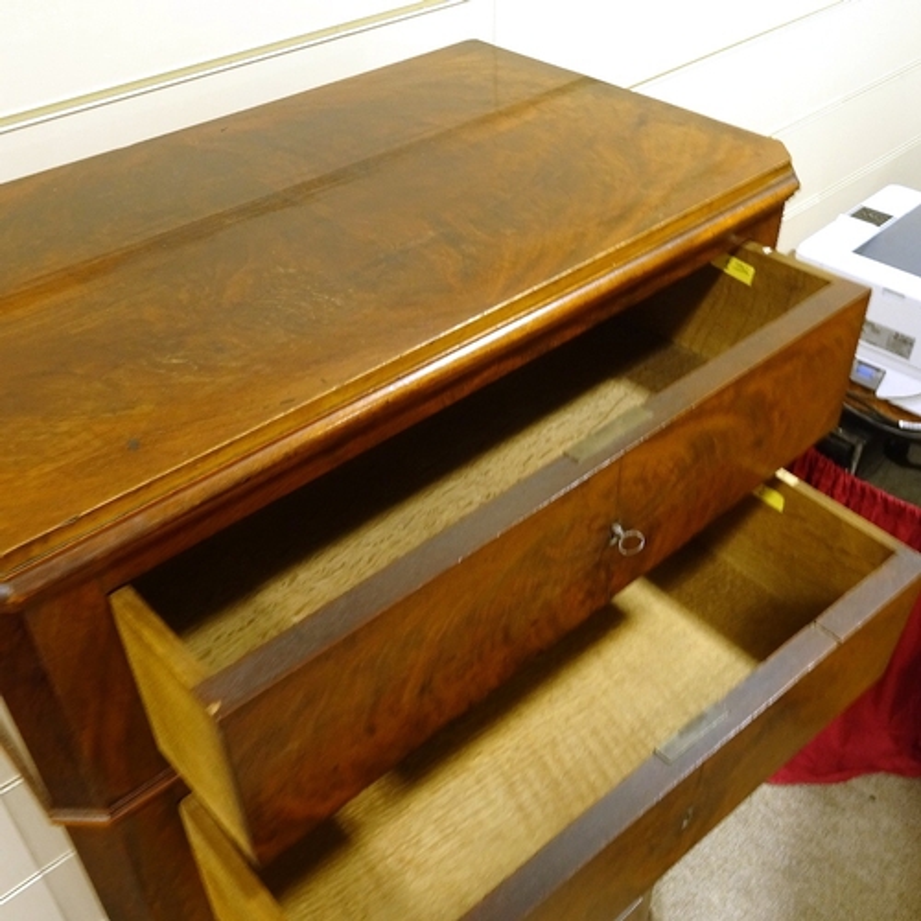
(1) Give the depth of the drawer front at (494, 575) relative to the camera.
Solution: 1.26 m.
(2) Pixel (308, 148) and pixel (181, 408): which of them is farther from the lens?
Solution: Pixel (308, 148).
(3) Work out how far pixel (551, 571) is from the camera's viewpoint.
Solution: 1.32 m.
